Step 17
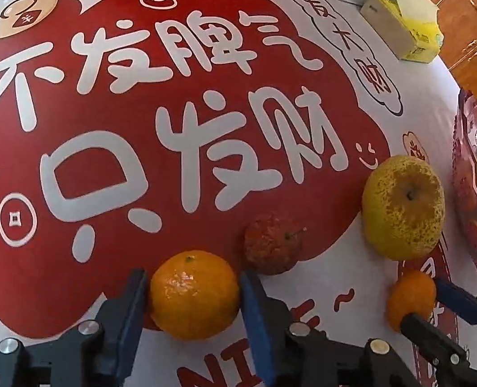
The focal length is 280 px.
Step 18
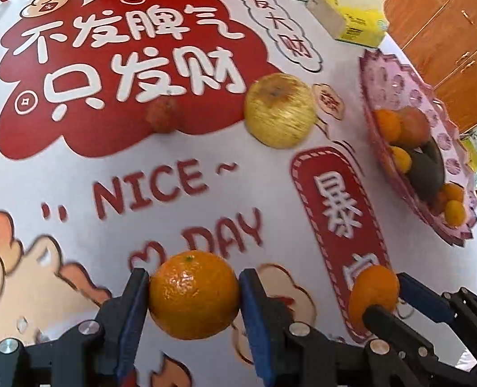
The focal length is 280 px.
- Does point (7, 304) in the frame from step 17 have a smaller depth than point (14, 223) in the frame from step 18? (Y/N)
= Y.
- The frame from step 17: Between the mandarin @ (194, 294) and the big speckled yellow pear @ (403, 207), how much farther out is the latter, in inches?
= 2.0
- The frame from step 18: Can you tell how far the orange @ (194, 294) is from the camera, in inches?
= 3.9
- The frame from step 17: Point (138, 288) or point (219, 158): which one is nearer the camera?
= point (138, 288)
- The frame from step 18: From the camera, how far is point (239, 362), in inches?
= 7.5
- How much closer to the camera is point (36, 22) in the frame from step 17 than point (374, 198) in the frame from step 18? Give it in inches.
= 5.9
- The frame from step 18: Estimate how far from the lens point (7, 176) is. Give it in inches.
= 6.7
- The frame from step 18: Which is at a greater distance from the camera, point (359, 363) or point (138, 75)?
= point (138, 75)
